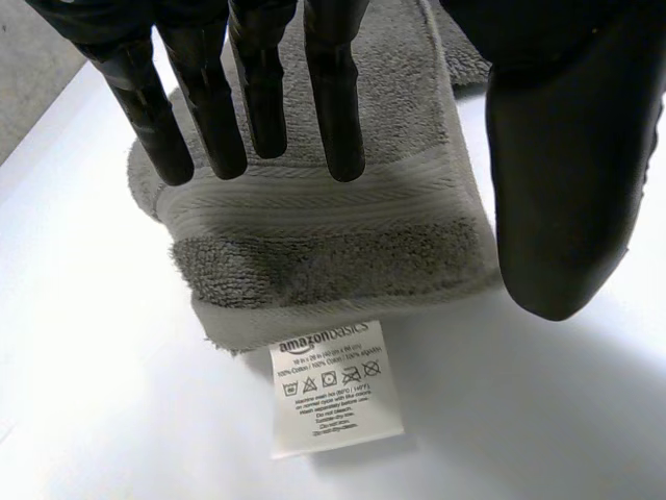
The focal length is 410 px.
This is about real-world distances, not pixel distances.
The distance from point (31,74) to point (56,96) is 4.1 centimeters.
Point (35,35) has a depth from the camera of 62.0 centimeters.
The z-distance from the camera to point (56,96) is 66.5 centimeters.
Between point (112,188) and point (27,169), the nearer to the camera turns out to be point (112,188).
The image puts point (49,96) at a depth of 66.0 centimeters.
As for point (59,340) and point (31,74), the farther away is point (31,74).
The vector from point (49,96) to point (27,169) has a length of 16.9 centimeters.
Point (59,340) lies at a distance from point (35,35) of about 54.7 centimeters.
